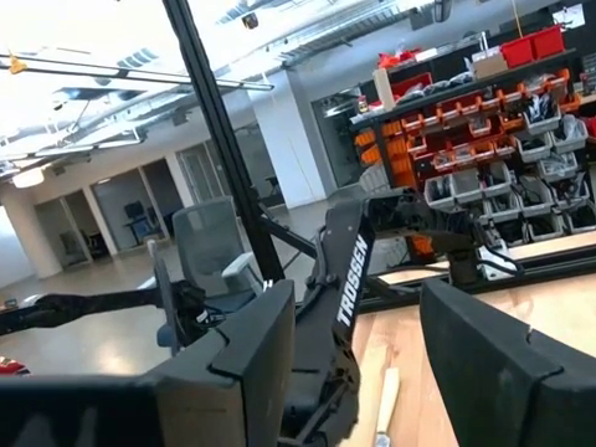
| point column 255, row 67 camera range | 210.7 in |
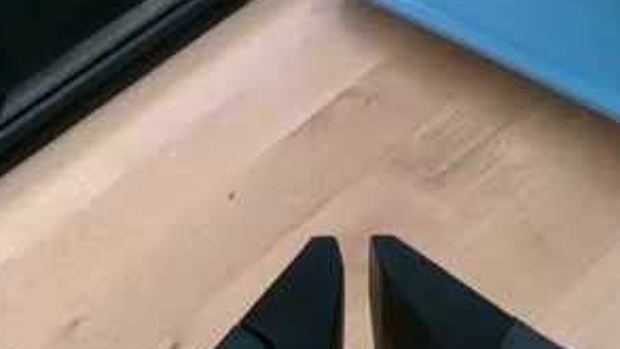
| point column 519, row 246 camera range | 9.6 in |
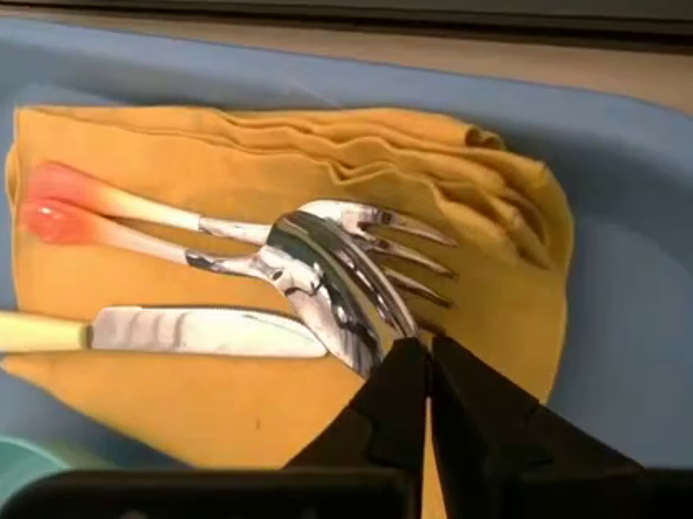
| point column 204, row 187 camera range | 6.4 in |
